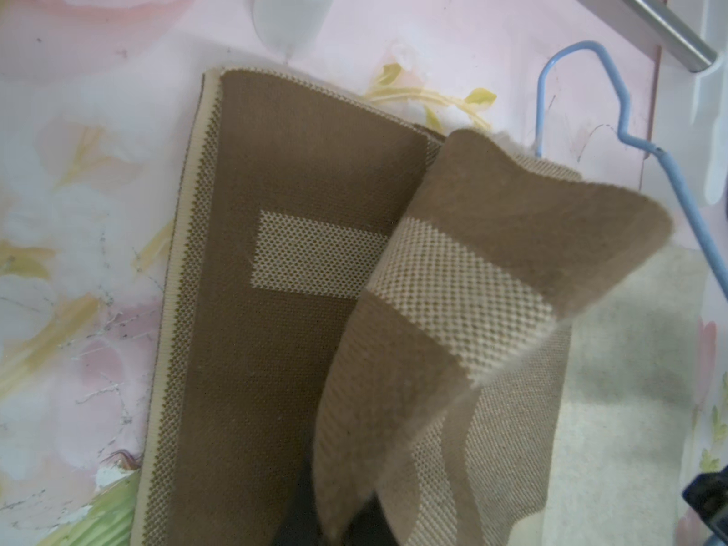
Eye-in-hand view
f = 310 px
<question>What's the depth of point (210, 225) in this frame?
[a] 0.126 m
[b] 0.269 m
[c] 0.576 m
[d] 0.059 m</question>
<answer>a</answer>
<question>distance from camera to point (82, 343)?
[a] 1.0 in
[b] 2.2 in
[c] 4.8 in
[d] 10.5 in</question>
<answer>c</answer>
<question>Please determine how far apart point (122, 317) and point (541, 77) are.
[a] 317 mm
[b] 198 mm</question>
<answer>a</answer>
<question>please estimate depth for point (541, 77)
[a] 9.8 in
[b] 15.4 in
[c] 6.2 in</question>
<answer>a</answer>
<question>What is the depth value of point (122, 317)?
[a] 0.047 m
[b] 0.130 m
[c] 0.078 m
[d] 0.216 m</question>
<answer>b</answer>
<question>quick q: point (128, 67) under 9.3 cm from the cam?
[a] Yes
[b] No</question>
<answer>b</answer>
